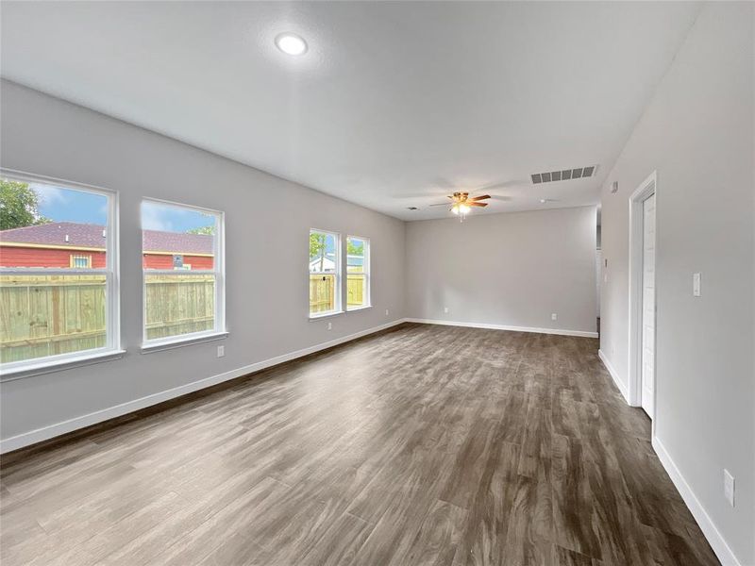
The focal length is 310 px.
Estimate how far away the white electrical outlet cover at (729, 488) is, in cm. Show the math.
Endpoints: (729, 471), (729, 504)
True span ~ 14.6 cm
Apparent span = 504 - 471 = 33 px
Depth = focal length * true span / apparent span = 310 * 14.6 / 33 = 137.2 cm
